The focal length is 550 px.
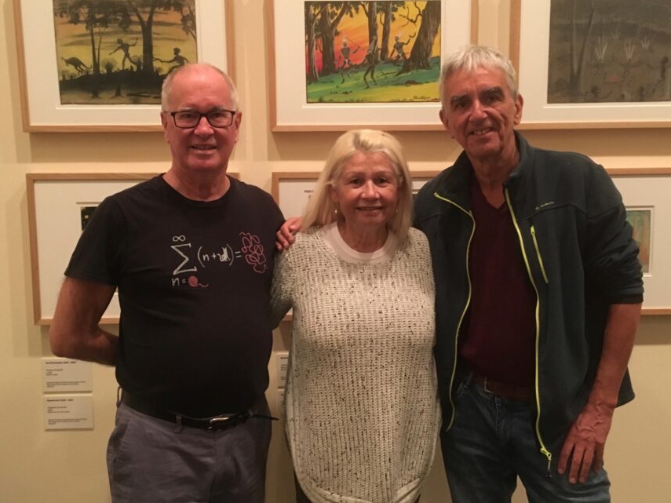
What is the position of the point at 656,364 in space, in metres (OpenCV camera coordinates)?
(0.99, 0.35, 1.66)

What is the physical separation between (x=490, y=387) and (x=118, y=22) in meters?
1.36

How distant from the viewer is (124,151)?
62.0 inches

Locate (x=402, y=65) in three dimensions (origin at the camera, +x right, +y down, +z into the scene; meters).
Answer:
(0.19, -0.53, 1.54)

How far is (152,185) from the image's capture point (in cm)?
120

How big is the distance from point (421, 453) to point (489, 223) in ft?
1.79

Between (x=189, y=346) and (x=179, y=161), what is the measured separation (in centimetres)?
39

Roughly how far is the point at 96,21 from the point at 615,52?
4.77 feet

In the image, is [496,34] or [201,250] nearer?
[201,250]

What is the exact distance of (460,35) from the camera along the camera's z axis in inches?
59.9

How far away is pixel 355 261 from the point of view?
1251 millimetres

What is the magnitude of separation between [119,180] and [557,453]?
4.37 feet

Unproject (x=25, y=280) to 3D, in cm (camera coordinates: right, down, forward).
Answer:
(-90, 8, 162)

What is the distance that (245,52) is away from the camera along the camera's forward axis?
155cm

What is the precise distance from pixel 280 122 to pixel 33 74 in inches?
27.0

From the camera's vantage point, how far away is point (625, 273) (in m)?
1.15

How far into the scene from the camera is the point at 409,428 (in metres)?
1.24

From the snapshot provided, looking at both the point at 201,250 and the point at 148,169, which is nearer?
the point at 201,250

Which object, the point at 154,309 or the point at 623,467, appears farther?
the point at 623,467

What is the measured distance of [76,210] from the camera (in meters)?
1.57

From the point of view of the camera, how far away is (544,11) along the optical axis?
4.96 ft
